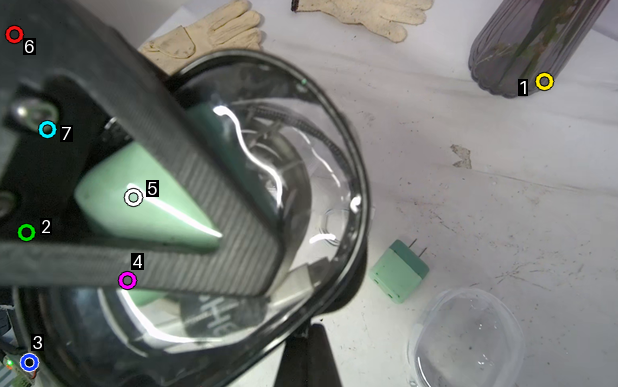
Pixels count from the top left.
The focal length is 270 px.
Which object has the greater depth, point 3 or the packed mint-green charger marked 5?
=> Point 3
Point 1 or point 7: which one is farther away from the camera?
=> Point 1
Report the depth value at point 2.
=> 0.06 meters
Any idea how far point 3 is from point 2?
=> 0.36 meters
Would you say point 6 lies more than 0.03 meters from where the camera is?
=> Yes
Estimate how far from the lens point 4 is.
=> 0.06 meters
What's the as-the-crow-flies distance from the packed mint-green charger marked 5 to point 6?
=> 0.04 meters
